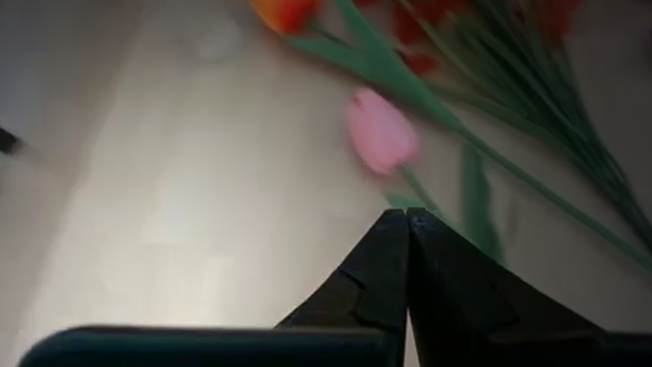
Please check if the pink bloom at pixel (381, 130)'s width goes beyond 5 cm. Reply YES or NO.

NO

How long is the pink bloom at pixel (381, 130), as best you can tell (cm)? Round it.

4 cm

